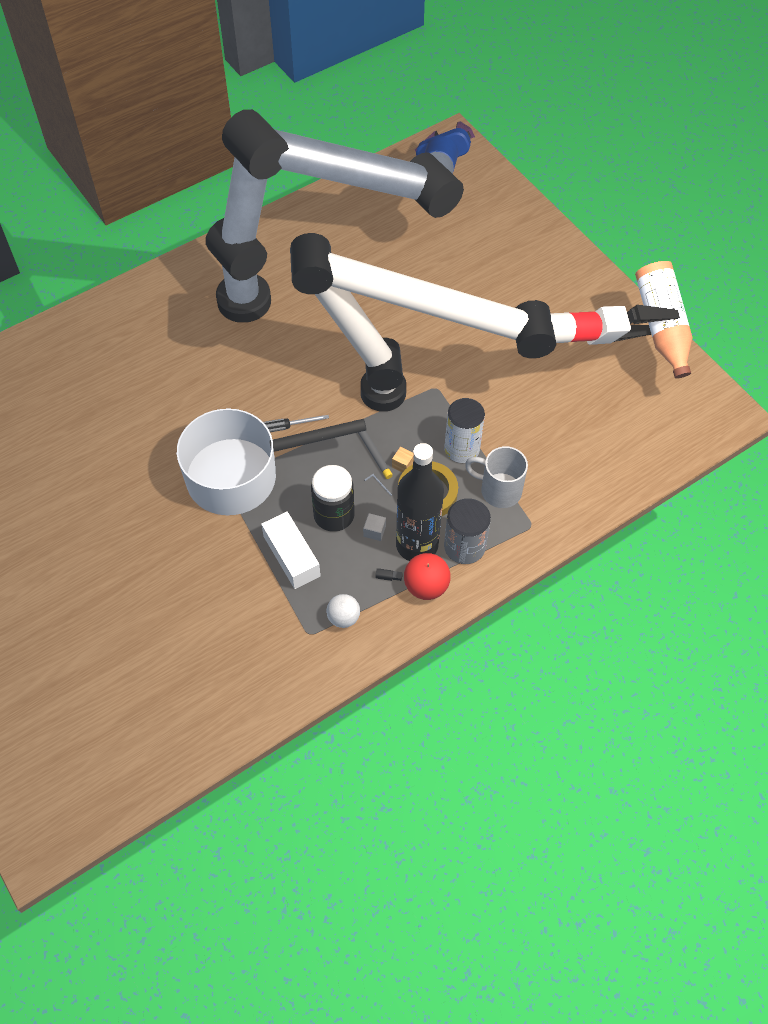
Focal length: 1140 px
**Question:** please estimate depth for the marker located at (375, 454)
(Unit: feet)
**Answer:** Roughly 6.9 feet.

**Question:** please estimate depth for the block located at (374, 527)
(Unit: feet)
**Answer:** Roughly 6.6 feet.

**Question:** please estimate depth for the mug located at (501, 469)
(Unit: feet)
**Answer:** Roughly 6.8 feet.

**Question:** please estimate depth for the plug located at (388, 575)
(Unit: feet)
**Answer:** Roughly 6.5 feet.

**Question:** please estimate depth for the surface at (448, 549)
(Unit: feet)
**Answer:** Roughly 6.5 feet.

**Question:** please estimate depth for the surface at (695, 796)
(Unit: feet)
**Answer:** Roughly 8.9 feet.

